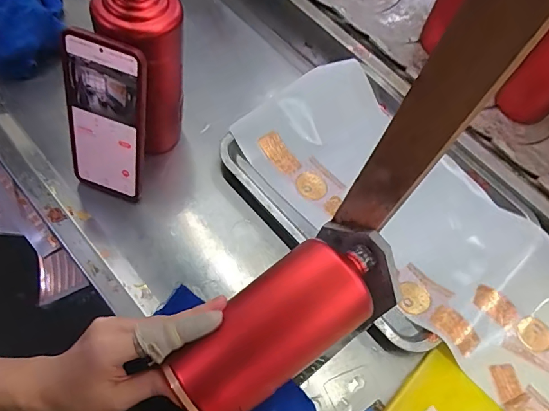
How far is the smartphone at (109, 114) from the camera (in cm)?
42.3
